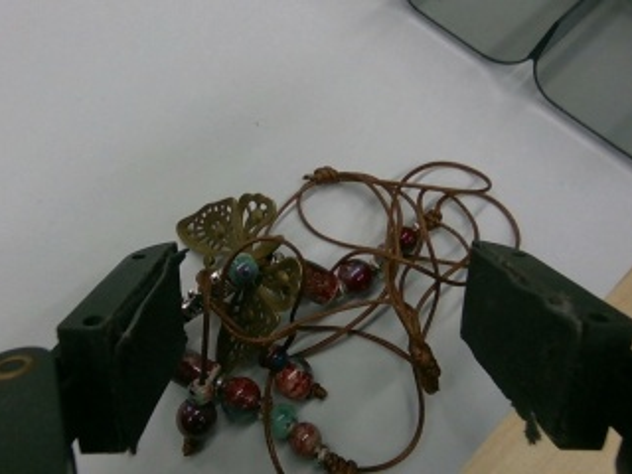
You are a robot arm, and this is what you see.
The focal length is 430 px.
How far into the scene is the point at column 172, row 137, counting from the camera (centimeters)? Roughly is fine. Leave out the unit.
14
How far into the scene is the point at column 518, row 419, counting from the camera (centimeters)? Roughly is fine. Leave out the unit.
12
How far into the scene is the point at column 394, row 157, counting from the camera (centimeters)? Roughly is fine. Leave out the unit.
14
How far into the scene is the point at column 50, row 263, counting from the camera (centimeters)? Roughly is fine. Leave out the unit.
12
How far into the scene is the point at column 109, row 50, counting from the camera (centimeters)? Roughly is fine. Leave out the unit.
16
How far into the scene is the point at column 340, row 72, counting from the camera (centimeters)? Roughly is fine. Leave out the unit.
16
